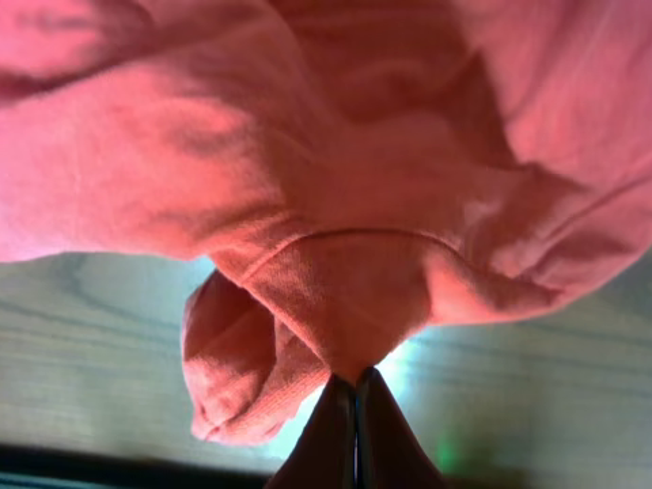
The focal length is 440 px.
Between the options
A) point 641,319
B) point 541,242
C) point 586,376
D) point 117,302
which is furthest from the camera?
point 117,302

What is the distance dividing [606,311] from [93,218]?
281mm

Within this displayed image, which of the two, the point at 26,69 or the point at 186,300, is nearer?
the point at 26,69

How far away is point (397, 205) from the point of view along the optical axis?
207 millimetres

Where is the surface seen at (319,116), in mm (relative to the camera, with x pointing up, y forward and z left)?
(60, 205, 3)

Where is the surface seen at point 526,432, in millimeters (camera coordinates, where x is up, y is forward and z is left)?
(-122, 277, -130)

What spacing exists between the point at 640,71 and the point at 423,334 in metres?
0.169

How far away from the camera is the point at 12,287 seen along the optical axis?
294mm

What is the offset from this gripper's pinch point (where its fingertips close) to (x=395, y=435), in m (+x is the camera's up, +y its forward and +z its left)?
(0.006, -0.030, -0.005)

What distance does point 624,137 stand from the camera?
0.615 feet

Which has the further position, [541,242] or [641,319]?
[641,319]

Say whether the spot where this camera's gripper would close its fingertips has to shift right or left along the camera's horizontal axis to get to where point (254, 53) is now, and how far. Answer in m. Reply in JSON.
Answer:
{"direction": "left", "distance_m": 0.037}

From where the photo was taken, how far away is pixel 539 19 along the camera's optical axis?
0.178 metres

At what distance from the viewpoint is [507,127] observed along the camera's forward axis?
197 millimetres

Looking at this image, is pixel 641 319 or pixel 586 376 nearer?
pixel 641 319

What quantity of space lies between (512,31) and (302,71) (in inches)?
3.66

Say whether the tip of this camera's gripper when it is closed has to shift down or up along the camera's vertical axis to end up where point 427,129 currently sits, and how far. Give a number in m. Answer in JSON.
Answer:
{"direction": "up", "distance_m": 0.088}

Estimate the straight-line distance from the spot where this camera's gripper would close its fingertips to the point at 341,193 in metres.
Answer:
0.129

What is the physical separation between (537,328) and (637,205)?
85 mm

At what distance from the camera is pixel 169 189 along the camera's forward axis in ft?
0.719

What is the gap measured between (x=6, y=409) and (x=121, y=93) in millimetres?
282

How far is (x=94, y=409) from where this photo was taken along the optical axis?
1.086 ft

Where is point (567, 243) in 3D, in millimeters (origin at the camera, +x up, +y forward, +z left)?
(0, 208, -118)

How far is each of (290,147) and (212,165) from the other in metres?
0.037

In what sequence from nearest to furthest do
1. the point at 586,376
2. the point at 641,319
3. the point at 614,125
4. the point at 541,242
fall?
the point at 614,125 < the point at 541,242 < the point at 641,319 < the point at 586,376

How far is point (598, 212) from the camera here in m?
0.202

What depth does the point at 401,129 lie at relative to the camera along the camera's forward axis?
0.204 m
